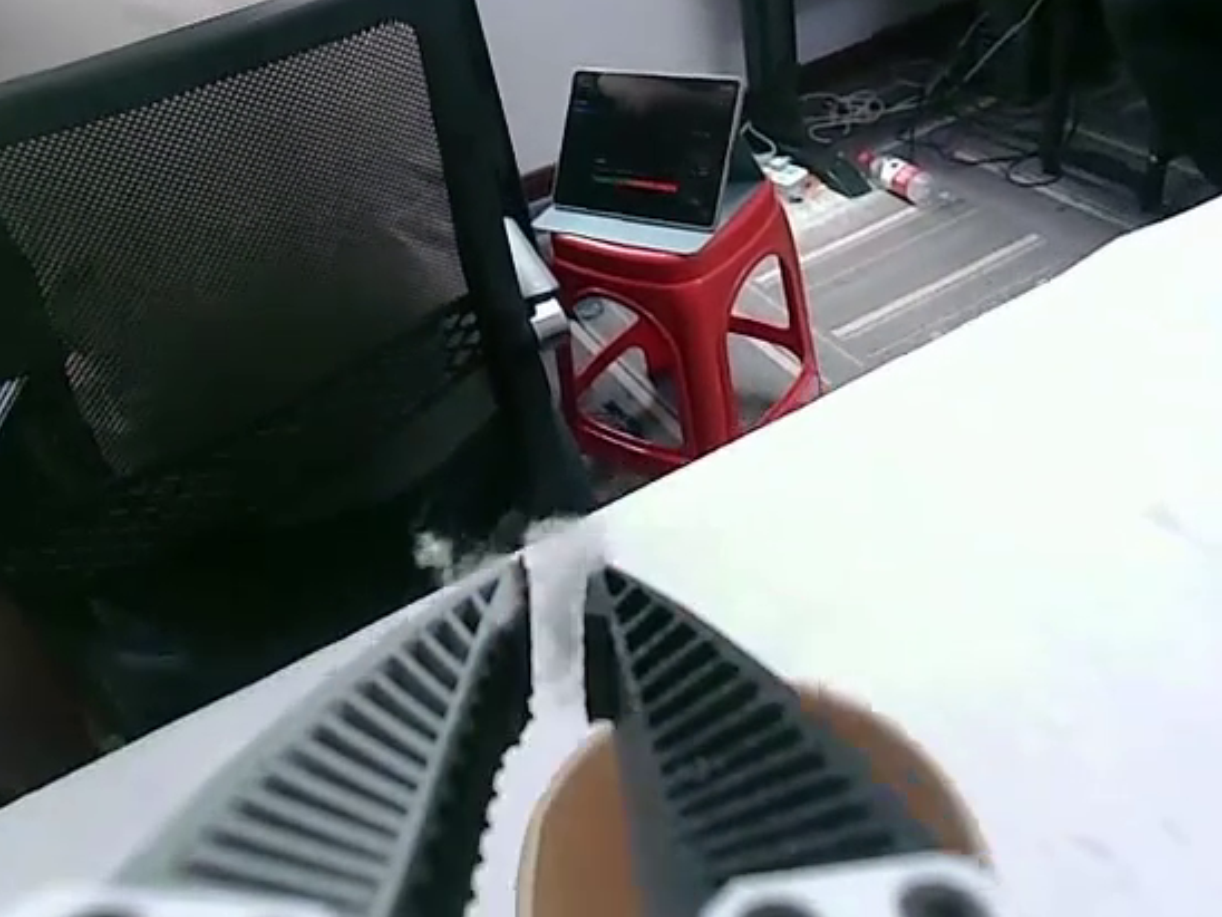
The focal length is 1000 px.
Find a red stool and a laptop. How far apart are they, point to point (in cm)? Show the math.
Red stool: at (679, 295), depth ≈ 121.6 cm
Laptop: at (654, 166), depth ≈ 125.8 cm
Gap across the image ≈ 16.8 cm
Depth gap = 125.8 - 121.6 = 4.2 cm
Straight-line distance = sqrt(gap across the image^2 + depth gap^2) = sqrt(16.8^2 + 4.2^2) = 17.3 cm
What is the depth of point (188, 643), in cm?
77.4
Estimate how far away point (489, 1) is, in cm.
193.1
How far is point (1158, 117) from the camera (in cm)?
163.2
